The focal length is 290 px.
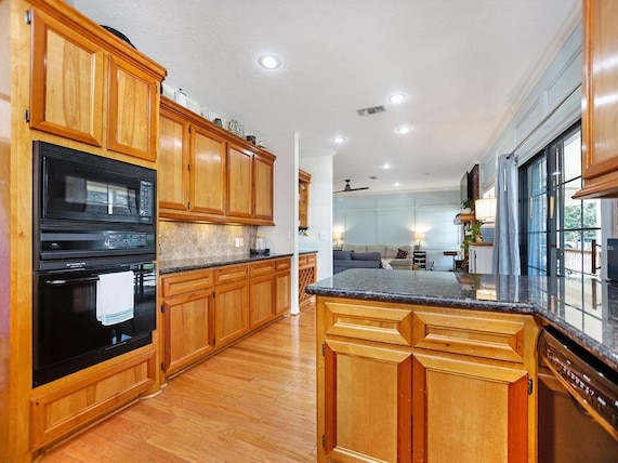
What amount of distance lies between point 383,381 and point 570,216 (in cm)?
210

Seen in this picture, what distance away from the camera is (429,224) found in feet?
29.1

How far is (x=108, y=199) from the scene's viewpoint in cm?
180

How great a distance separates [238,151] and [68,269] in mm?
2249

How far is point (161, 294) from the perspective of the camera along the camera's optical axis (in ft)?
7.24

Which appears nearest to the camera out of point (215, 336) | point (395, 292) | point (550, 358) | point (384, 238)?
point (550, 358)

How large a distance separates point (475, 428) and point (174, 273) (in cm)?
213

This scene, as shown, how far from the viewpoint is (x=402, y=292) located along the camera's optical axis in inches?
48.7

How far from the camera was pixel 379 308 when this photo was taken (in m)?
1.25

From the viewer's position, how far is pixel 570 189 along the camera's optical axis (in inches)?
85.1

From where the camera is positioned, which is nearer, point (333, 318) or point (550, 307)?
point (550, 307)

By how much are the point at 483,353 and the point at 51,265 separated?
6.70 ft

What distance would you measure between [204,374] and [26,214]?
5.47 ft

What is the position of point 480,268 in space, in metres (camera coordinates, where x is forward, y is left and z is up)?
(4.13, -2.51, -0.55)

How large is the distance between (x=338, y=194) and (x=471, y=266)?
18.9 feet

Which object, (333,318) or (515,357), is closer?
(515,357)

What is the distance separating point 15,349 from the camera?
1419 millimetres

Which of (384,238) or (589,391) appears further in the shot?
(384,238)

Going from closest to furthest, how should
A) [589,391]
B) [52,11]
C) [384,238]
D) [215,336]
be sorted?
[589,391] → [52,11] → [215,336] → [384,238]

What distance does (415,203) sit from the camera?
9082 mm

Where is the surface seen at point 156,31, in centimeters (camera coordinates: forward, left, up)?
(206, 105, 138)

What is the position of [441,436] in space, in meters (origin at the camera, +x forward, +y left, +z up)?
(1.15, -0.54, -0.83)

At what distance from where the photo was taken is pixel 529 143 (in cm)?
272
